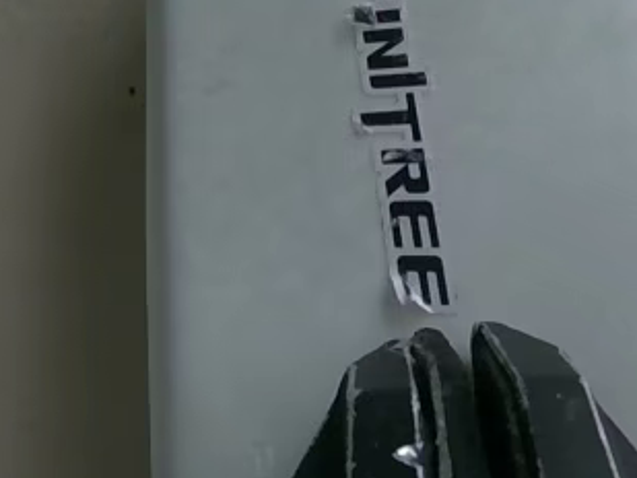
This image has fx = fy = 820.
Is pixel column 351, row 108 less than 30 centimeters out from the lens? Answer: yes
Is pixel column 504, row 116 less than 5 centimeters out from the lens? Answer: no
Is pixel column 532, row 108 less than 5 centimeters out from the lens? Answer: no
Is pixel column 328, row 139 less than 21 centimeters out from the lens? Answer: yes
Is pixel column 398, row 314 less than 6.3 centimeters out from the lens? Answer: no
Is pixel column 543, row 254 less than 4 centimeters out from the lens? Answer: no
